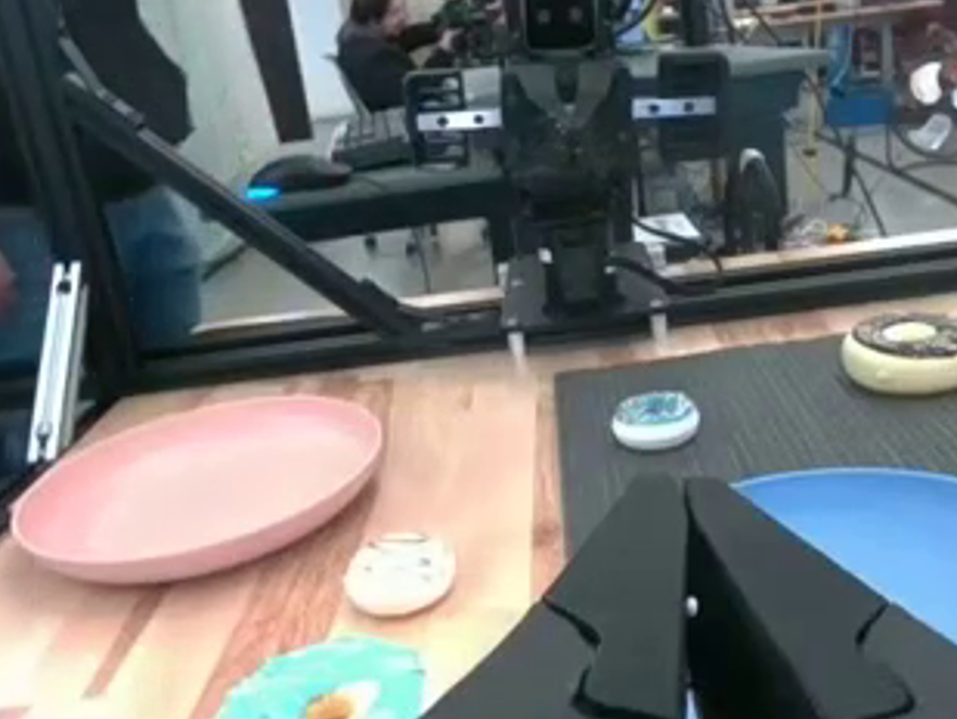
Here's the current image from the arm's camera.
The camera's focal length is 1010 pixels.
Input: Can I get the width of the white donut at (397,577)? In mm, please. Digits only.
Output: 49
Input: In terms of distance to the camera, which is greater: the pink plate or the white donut at (397,577)?
Output: pink plate
